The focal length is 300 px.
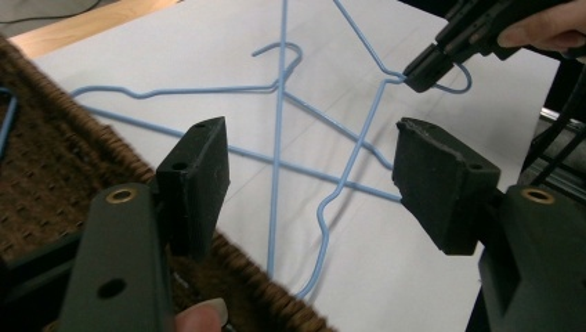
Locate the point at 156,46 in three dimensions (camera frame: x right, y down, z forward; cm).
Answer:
(-17.2, -15.1, 37.7)

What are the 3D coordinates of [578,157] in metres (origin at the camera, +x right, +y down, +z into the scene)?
(1.135, -0.037, 1.185)

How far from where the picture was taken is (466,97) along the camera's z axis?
1.224 ft

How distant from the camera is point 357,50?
1.362ft

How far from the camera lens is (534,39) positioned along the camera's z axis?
221 millimetres

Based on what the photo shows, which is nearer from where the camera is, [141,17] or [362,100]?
[362,100]

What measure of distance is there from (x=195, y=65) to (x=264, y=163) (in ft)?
0.554

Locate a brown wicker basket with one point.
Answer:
(55,158)

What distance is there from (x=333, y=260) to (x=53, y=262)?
0.193 m

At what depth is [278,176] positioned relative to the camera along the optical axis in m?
0.275

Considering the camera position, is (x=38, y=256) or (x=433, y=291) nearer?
(x=38, y=256)

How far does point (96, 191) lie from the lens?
24.4cm

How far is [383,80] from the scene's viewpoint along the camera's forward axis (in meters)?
0.374

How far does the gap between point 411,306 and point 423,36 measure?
39.8cm

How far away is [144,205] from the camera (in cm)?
7.1

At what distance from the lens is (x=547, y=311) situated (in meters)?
0.049

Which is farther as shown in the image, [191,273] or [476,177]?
[191,273]

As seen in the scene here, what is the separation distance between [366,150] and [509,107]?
0.212 m
